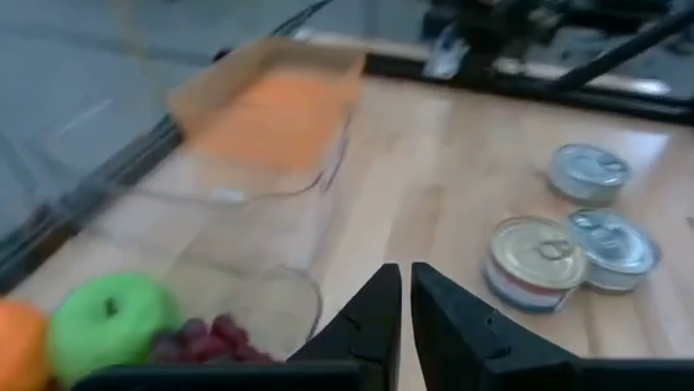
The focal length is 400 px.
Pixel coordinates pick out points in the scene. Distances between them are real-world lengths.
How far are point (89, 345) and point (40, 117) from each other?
251.6 centimetres

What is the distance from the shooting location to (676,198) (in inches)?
18.44

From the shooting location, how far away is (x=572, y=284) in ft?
1.050

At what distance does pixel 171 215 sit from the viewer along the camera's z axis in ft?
1.413

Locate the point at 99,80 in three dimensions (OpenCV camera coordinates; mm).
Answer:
(-1556, -727, 2578)

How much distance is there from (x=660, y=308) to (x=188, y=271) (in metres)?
0.439

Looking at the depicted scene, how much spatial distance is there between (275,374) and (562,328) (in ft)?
1.214

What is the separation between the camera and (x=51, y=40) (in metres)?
3.038

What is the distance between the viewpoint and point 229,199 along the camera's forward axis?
45.4 cm

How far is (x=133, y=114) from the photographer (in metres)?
0.489

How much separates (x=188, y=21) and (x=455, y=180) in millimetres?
3600

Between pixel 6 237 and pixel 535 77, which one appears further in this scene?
pixel 535 77

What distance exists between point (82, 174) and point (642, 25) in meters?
1.116

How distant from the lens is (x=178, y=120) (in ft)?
1.680

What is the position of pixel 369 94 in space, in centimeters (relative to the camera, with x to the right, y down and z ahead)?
(3.9, -16.8, 66.5)

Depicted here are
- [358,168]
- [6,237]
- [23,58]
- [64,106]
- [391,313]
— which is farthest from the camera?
[23,58]

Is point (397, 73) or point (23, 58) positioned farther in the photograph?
point (23, 58)

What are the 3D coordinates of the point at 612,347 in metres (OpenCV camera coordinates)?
(0.226, 0.129, 0.318)

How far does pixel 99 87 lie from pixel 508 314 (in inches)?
111.61

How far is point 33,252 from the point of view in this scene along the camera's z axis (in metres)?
0.376

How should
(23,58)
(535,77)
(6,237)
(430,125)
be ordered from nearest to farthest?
(6,237) → (430,125) → (535,77) → (23,58)

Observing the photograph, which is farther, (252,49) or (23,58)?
(23,58)

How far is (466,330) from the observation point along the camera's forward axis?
0.065 m
